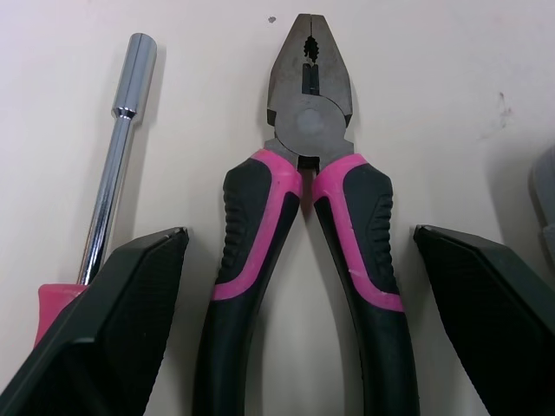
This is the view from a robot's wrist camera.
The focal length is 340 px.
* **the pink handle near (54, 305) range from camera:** 0.085 m
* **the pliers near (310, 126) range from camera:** 0.103 m
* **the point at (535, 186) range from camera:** 0.100 m
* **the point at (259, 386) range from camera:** 0.089 m
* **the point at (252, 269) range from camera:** 0.083 m
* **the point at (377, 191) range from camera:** 0.089 m
